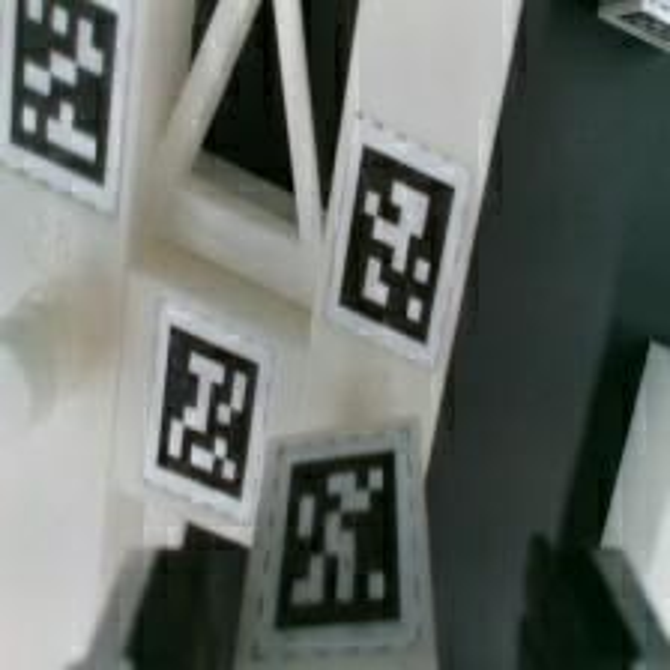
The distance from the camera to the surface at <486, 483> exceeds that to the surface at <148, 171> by 10.7 centimetres.
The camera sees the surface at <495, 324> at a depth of 20.4 centimetres.
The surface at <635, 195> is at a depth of 19.3 centimetres.
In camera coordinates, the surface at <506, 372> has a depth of 20.7 centimetres.
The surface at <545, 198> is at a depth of 19.4 centimetres.
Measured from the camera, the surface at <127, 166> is 10.4 centimetres away.
